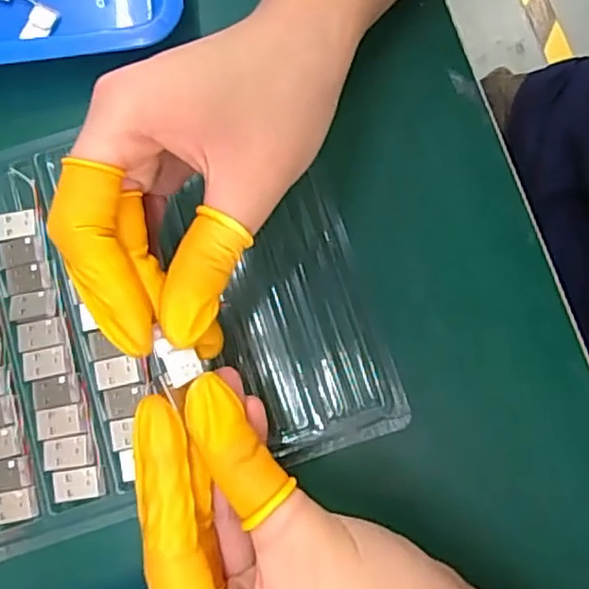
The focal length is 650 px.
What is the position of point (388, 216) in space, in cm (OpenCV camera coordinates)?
(4.0, -3.5, 28.8)

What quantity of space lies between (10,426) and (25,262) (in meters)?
0.07

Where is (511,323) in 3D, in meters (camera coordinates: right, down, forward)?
(0.090, 0.011, 0.289)

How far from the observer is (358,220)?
0.29m

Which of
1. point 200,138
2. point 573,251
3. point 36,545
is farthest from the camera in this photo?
point 573,251

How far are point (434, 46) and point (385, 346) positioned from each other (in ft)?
0.45

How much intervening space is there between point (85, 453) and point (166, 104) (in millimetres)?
153

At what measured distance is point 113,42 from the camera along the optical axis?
10.52 inches

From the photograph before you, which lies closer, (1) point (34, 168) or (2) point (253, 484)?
(2) point (253, 484)

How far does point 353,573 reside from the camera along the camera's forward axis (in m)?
0.19

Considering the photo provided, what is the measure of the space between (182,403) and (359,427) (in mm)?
99

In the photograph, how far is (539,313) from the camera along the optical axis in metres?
0.29

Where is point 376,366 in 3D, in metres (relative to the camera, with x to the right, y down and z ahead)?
(0.033, 0.028, 0.282)

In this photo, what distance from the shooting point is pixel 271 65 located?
19.7cm

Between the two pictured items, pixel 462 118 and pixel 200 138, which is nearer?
pixel 200 138

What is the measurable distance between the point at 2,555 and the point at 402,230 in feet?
0.69

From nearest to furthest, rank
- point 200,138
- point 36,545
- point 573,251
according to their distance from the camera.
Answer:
point 200,138 < point 36,545 < point 573,251

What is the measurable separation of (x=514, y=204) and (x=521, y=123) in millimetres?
193

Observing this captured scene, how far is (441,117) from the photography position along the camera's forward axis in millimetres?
294

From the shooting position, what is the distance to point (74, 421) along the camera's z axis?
0.27 m

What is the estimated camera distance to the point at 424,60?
0.29 metres

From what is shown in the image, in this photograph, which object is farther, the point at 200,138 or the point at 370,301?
the point at 370,301

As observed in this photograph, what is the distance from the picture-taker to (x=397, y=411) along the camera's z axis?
11.02 inches
